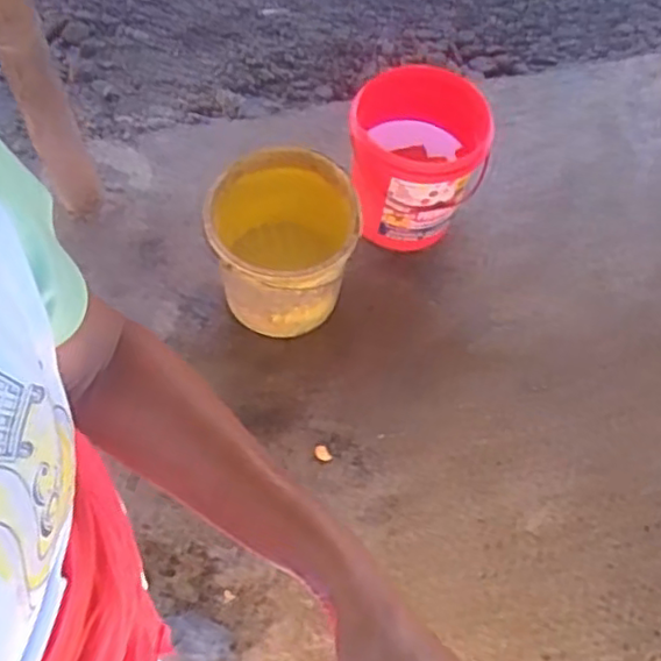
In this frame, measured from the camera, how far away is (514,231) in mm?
1742

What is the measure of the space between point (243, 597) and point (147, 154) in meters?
1.09

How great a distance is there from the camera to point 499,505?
1437 mm

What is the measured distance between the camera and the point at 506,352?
62.27 inches

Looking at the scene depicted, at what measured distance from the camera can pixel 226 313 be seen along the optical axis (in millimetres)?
1570

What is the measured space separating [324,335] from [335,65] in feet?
3.07

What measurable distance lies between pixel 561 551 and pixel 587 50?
1487 millimetres

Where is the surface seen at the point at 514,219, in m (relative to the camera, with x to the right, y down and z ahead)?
(0.444, -0.268, 1.759)

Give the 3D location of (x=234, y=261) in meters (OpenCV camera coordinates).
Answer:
(-0.175, -0.126, 1.322)

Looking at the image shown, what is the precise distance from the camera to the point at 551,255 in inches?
68.78

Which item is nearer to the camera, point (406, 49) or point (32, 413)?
point (32, 413)

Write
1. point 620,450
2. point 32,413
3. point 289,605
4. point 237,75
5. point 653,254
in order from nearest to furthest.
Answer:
point 32,413 → point 289,605 → point 620,450 → point 653,254 → point 237,75

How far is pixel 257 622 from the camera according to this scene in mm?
1297

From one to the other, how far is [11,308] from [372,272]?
1.35m

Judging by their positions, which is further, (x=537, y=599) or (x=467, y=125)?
(x=467, y=125)

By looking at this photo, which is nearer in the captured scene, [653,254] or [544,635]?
[544,635]

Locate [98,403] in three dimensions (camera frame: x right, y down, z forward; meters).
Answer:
(-0.140, 0.044, 0.437)

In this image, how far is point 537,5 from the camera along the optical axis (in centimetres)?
224.1

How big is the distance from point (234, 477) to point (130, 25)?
6.791 feet

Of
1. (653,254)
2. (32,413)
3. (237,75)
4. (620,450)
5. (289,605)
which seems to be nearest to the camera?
(32,413)

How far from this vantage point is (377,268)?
5.330 ft

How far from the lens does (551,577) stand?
4.507 ft

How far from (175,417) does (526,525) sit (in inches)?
45.10
